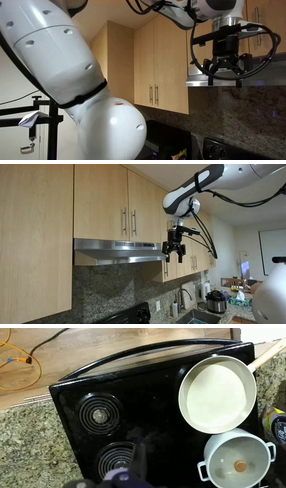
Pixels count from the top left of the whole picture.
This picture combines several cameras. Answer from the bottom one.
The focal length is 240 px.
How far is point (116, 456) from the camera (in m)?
0.955
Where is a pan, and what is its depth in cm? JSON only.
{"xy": [217, 395], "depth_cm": 95.2}
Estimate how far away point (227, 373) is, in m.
0.929
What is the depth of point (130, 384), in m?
0.869
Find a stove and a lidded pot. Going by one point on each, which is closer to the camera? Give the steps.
Stove: pixel (152, 412), depth ≈ 91.1 cm
Lidded pot: pixel (235, 460), depth ≈ 101.0 cm
Depths: 91.1 < 101.0
Closer: stove
